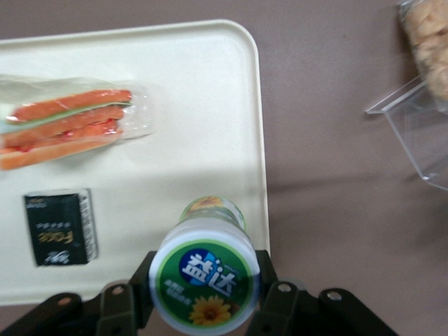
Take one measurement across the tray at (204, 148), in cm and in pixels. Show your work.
Physical span ≈ 25.5 cm
Edge pixels: (19, 169), (263, 151)
Span in pixels = √((263 - 19)² + (169 - 151)²) = 245 px
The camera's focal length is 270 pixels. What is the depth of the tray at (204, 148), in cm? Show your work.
Distance = focal length · physical span / span in pixels = 270 · 25.5 / 245 = 28.1 cm
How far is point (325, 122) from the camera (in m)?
0.267
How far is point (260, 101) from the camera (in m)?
0.257
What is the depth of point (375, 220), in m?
0.281
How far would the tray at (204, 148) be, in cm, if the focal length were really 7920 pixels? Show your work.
Distance = focal length · physical span / span in pixels = 7920 · 25.5 / 245 = 824.3 cm
